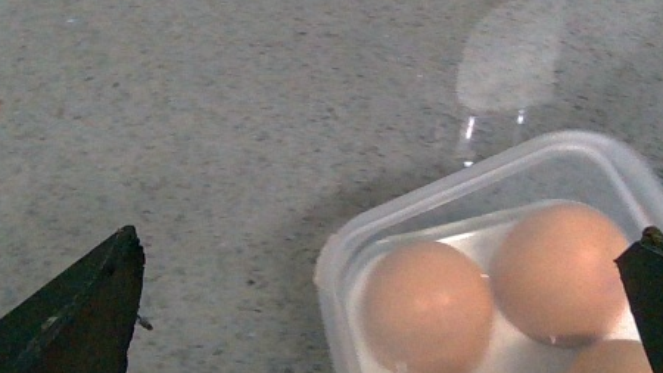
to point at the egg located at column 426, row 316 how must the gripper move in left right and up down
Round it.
right 2 centimetres, then down 6 centimetres
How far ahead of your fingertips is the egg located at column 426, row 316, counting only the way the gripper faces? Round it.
roughly 4 centimetres
